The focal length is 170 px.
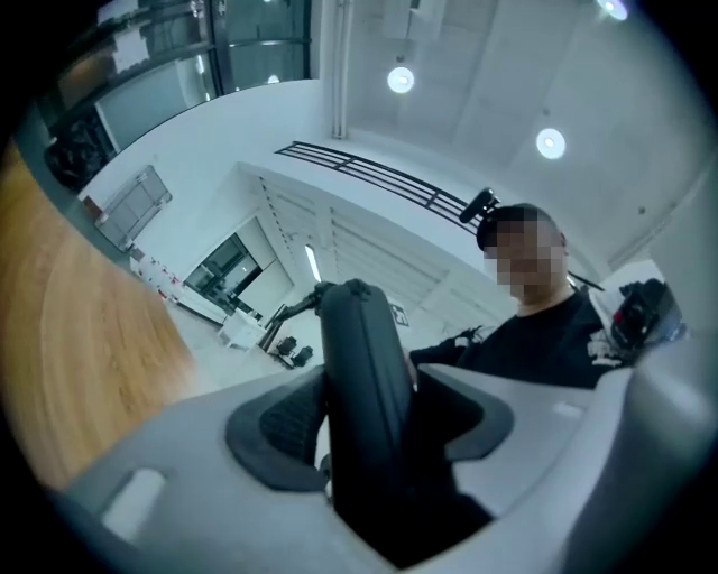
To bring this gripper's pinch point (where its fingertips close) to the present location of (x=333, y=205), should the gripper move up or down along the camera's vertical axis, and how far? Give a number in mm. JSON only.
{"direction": "up", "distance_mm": 917}

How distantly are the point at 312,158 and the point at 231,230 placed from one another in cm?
192.1

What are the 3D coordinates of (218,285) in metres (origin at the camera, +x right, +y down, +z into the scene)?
(-3.230, 0.055, 2.973)

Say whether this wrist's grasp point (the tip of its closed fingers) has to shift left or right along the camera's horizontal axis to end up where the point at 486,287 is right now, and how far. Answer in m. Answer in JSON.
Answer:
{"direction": "right", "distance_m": 1.175}

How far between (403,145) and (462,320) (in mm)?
3352

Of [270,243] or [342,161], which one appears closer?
[342,161]

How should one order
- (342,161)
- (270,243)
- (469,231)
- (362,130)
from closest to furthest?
(469,231), (342,161), (362,130), (270,243)

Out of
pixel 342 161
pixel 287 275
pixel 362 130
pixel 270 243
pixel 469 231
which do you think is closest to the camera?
pixel 469 231

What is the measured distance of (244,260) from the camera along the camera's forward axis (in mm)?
3327

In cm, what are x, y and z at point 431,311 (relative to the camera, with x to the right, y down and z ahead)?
(101.1, 44.6, 253.4)

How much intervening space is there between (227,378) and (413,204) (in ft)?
12.112

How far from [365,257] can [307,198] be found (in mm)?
1218

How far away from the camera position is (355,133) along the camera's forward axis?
2921 millimetres

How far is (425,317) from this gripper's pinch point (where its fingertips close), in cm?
286.9

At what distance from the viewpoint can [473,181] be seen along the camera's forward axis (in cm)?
254.8

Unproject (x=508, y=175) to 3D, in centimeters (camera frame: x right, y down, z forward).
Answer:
(247.5, -188.0, 211.9)

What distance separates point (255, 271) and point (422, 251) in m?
3.954

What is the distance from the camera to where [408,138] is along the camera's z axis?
2.586 meters

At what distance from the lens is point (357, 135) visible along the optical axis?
9.585ft

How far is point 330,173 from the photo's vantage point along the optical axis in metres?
1.827

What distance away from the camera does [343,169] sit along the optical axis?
210.7cm

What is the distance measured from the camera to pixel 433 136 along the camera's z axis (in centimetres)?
236.4

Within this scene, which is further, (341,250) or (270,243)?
(270,243)

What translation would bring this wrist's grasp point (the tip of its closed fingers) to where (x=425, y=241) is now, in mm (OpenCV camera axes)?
(530, -431, 1365)

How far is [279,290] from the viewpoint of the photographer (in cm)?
472.5

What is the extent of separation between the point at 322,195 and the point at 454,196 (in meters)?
1.755

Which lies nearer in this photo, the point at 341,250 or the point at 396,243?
the point at 396,243
